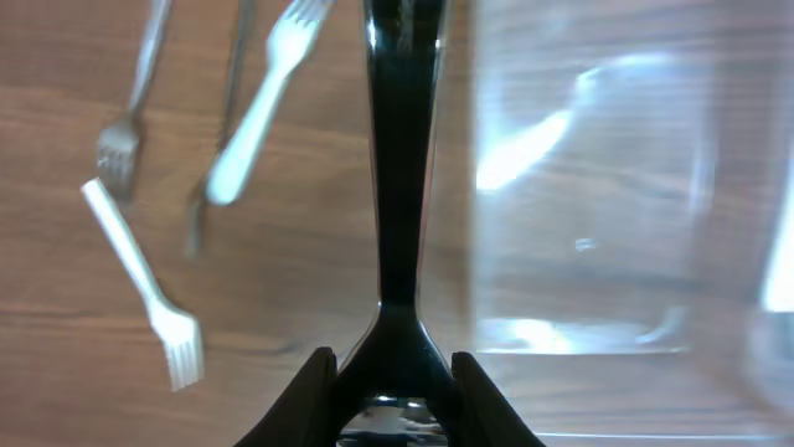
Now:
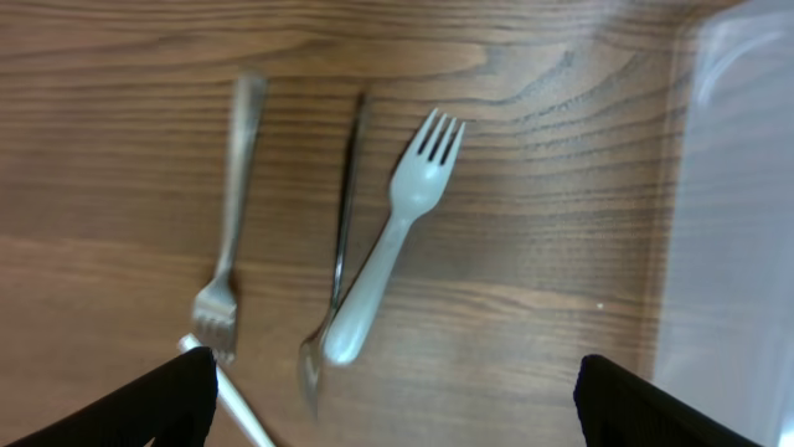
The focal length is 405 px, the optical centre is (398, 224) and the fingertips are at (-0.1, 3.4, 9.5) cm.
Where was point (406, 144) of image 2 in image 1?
[282, 10]
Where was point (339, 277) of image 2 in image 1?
[226, 124]
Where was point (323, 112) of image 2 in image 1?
out of view
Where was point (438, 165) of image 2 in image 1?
[303, 27]
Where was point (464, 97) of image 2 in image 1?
out of view
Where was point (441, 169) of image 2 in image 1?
[306, 30]
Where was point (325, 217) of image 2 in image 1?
[220, 73]
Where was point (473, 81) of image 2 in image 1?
out of view
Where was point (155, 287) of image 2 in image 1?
[69, 131]
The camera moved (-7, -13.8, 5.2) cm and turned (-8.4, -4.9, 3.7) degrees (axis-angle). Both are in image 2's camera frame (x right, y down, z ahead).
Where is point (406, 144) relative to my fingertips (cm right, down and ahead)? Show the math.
Match in image 1: (282, 10)
Lens distortion: small
Corrected for the turn = (282, 10) rotated by (8.4, 4.9, -3.7) degrees = (293, -59)
Shift in y = -59 - 144 = -203 px
Pixels from centre = -59 - 224 = -283 px
Depth = (focal length * move down - pixels from centre * move ahead) / shift = (405 * (-13.8) - (-283) * 5.2) / (-203) = (-5589 - (-1471.6)) / (-203) = -4117.4 / (-203) = 20.3 cm
Right of the camera = (x - centre x) * depth / focal length = (406 - 398) * 20.3 / 405 = 0.4 cm
Down from the camera = (y - centre y) * depth / focal length = (144 - 224) * 20.3 / 405 = -4.0 cm
Offset = (right, down, depth) - fingertips = (0.4, -4.0, 20.3) - (-0.1, 3.4, 9.5) = (0.5, -7.4, 10.8) cm
Would closing now pinch that exact spot? no
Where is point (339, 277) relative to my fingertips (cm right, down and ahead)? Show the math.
Match in image 1: (226, 124)
Lens distortion: small
Corrected for the turn = (226, 124) rotated by (8.4, 4.9, -3.7) degrees = (251, 73)
Shift in y = 73 - 277 = -204 px
Pixels from centre = 73 - 224 = -151 px
Depth = (focal length * move down - pixels from centre * move ahead) / shift = (405 * (-13.8) - (-151) * 5.2) / (-204) = (-5589 - (-785.2)) / (-204) = -4803.8 / (-204) = 23.5 cm
Right of the camera = (x - centre x) * depth / focal length = (339 - 398) * 23.5 / 405 = -3.4 cm
Down from the camera = (y - centre y) * depth / focal length = (277 - 224) * 23.5 / 405 = 3.1 cm
Offset = (right, down, depth) - fingertips = (-3.4, 3.1, 23.5) - (-0.1, 3.4, 9.5) = (-3.3, -0.3, 14.0) cm
Would closing now pinch that exact spot? no
